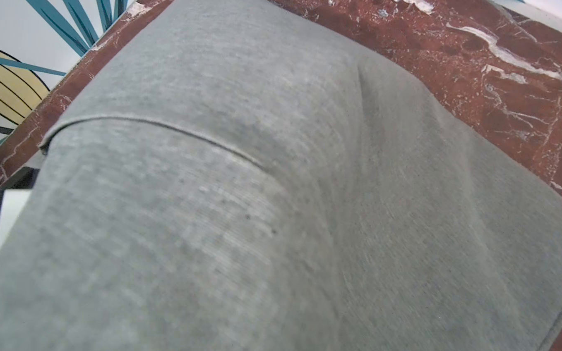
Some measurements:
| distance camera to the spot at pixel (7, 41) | 0.36 metres |
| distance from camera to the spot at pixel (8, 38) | 0.36 metres |
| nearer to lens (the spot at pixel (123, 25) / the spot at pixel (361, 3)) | The spot at pixel (361, 3) |
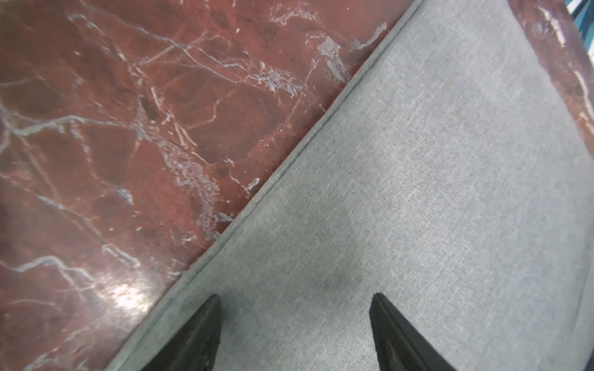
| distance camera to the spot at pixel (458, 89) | 0.14 metres |
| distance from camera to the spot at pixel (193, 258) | 0.12 metres |
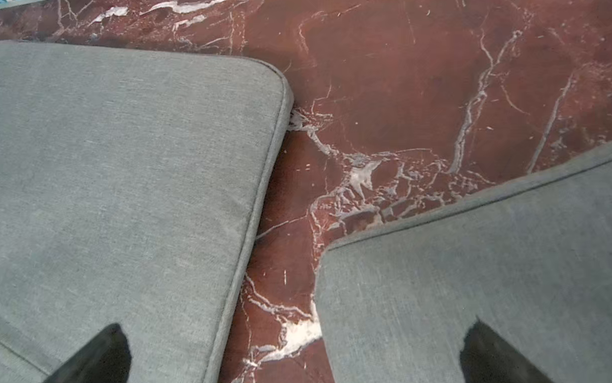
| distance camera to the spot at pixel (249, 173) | 0.23 metres |
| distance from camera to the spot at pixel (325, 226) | 0.24 metres |
